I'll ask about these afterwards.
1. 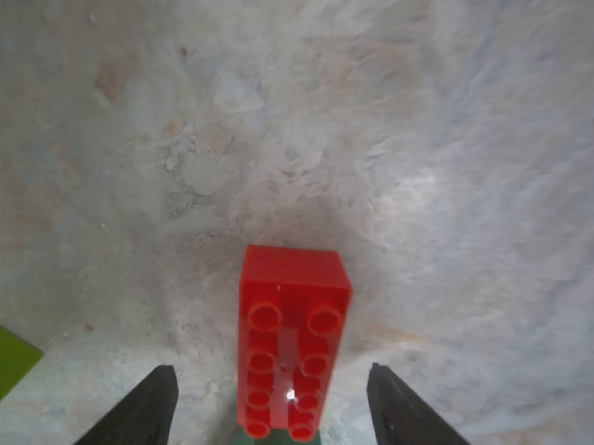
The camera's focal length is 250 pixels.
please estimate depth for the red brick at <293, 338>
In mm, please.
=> 71 millimeters.
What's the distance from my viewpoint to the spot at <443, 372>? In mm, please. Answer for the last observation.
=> 109 millimeters.
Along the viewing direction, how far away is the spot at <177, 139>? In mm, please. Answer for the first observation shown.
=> 68 millimeters.
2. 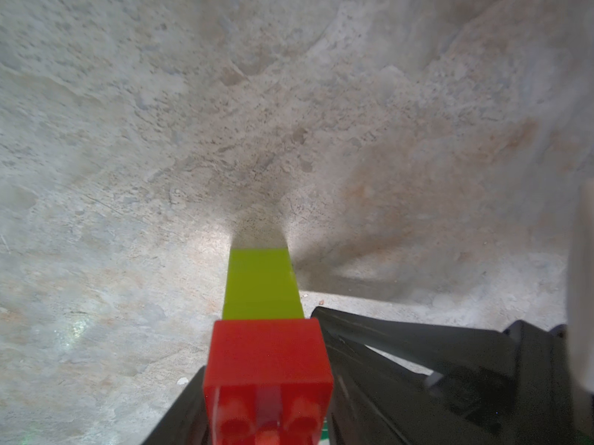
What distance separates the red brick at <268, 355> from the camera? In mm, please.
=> 65 millimeters.
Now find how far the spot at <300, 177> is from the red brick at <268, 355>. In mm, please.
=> 74 millimeters.
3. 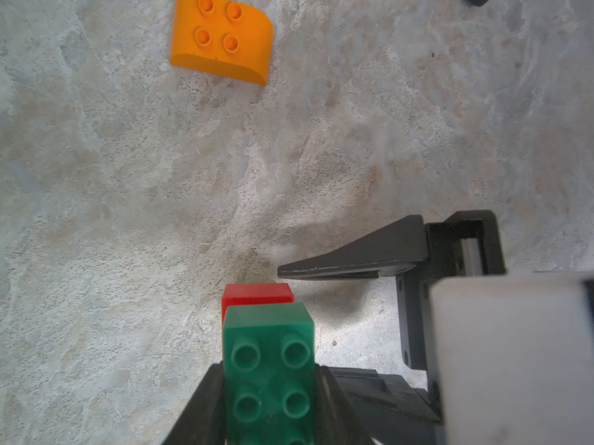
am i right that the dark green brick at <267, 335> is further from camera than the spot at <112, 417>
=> No.
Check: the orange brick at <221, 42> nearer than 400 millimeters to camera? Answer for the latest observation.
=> Yes.
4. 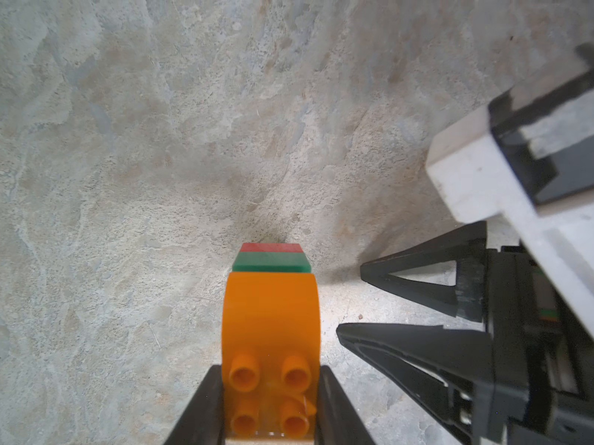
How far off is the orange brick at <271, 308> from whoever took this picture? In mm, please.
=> 78 millimeters.
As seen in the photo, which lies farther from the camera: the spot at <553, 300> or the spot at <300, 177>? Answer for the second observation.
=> The spot at <553, 300>.
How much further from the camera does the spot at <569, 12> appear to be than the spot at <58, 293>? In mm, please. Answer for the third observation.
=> 59 millimeters.
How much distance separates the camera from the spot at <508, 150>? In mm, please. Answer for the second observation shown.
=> 125 millimeters.
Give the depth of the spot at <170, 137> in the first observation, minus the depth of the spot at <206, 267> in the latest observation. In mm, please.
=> -118 millimeters.
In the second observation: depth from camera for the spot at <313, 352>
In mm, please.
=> 68 millimeters.
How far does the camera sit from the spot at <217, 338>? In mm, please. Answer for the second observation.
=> 68 millimeters.
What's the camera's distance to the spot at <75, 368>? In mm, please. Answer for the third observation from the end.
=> 146 millimeters.
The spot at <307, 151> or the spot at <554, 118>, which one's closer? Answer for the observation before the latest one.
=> The spot at <307, 151>.
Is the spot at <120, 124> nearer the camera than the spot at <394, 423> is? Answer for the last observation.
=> Yes.
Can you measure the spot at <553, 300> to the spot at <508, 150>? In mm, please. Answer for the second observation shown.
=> 123 millimeters.
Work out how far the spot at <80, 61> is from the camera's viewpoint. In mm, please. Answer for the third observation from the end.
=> 84 millimeters.
